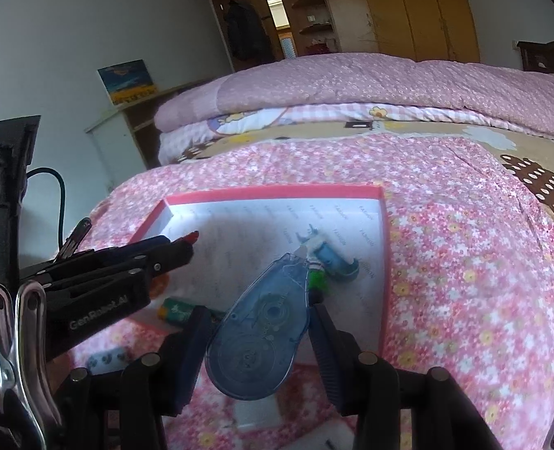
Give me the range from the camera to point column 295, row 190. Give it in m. 0.268 m.
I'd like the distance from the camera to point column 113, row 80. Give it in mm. 1327 mm.
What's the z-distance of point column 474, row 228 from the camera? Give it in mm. 202 mm.
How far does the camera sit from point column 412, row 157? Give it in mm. 366 mm.
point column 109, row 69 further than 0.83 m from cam Yes.
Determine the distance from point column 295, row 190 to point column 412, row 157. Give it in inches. 9.5 in.
